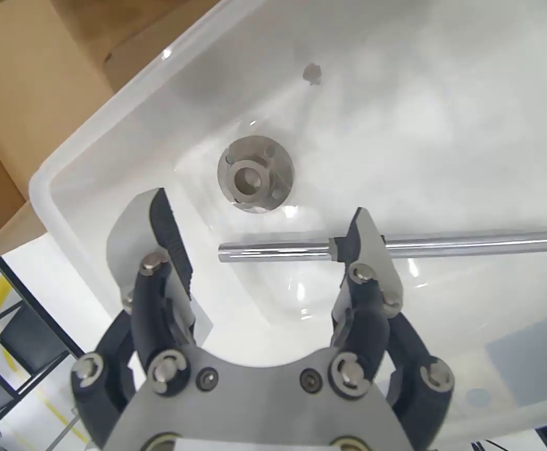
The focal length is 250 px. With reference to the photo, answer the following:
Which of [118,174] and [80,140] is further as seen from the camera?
[118,174]

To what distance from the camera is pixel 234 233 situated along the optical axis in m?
0.201

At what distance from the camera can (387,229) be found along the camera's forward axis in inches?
7.12

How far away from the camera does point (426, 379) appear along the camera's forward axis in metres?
0.075

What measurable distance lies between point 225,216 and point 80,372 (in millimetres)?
139

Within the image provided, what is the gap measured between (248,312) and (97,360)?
0.502 feet

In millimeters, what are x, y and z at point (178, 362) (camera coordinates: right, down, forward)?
(-24, 35, 63)

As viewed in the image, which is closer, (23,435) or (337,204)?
(337,204)

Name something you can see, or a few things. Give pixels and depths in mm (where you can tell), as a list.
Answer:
- flange (255, 179): 165 mm
- rod (464, 240): 169 mm
- clear tray (90, 138)

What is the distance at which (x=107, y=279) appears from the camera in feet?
0.386

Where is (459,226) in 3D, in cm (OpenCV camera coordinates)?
(12.3, 0.1, 17.2)

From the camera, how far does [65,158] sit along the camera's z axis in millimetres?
94

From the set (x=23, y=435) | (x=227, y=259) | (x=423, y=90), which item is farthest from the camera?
(x=23, y=435)

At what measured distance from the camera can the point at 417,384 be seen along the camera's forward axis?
74 mm

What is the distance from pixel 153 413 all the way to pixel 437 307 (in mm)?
209

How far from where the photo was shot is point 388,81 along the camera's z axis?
0.144 m

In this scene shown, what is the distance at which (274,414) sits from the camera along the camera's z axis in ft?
0.192

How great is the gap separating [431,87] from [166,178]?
7.27 inches
